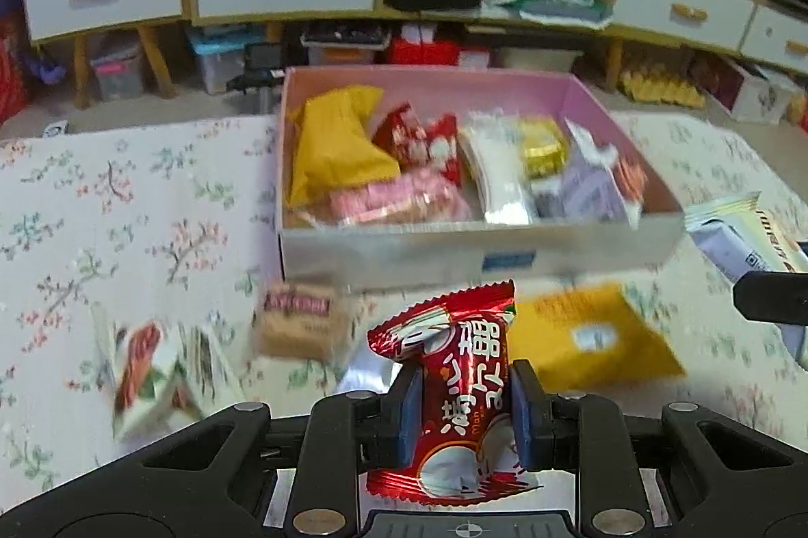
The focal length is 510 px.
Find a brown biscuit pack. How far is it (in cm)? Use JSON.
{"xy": [298, 321], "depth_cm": 23.9}
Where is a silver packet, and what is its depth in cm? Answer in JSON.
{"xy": [367, 369], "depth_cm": 22.9}
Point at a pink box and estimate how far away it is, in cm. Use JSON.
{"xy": [469, 249], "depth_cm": 27.6}
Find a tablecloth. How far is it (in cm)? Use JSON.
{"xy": [59, 222], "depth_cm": 27.1}
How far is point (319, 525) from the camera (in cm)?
5.9
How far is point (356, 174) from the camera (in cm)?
30.6
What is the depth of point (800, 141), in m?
1.443
